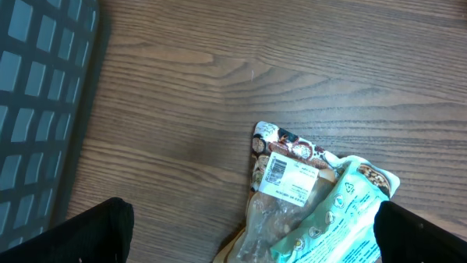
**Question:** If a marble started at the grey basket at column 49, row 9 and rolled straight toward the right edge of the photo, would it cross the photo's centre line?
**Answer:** yes

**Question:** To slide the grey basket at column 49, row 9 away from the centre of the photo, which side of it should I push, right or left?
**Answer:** right

